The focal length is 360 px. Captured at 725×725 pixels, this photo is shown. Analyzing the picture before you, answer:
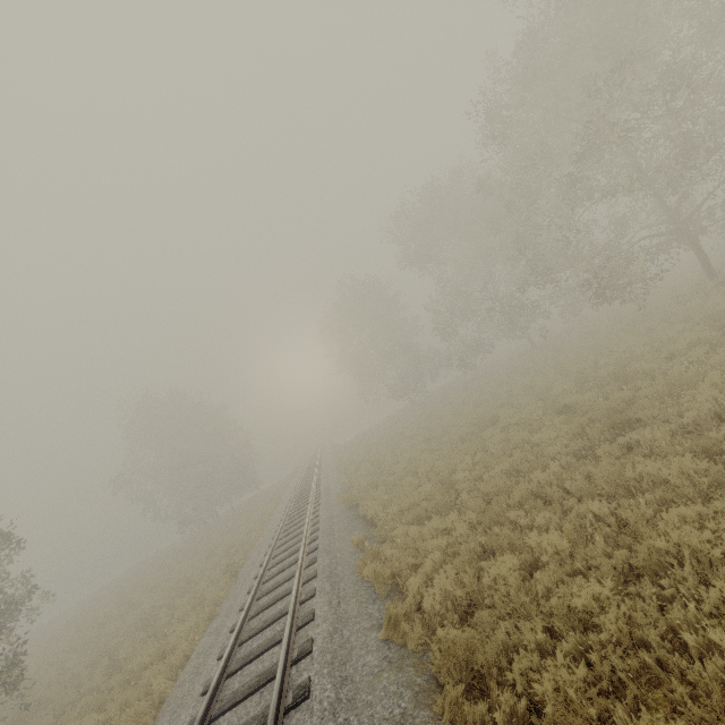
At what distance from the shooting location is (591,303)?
2289 centimetres

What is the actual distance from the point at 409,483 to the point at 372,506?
2110 millimetres

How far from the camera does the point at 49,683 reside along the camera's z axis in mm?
15812

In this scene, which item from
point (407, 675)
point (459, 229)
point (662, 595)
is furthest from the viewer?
point (459, 229)

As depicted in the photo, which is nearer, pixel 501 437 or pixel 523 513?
pixel 523 513

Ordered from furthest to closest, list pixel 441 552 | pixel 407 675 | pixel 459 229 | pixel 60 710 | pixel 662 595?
pixel 459 229, pixel 60 710, pixel 441 552, pixel 407 675, pixel 662 595

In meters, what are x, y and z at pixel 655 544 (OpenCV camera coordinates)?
(3.90, 2.42, 4.83)

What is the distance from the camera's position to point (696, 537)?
439 centimetres

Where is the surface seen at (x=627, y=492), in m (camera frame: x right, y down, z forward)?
(4.89, 2.40, 6.70)

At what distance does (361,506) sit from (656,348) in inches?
494

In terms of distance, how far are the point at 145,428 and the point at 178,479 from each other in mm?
7189

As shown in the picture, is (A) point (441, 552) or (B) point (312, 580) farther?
(B) point (312, 580)

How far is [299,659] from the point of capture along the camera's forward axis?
6.42 meters

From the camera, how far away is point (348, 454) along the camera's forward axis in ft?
110

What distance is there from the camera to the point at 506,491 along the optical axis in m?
9.12

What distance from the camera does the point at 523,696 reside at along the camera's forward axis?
412 cm

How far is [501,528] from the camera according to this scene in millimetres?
7707

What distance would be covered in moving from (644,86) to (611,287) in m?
9.11

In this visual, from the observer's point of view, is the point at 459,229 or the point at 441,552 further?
the point at 459,229

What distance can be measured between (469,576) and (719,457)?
4692 mm

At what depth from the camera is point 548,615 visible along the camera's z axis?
511 centimetres
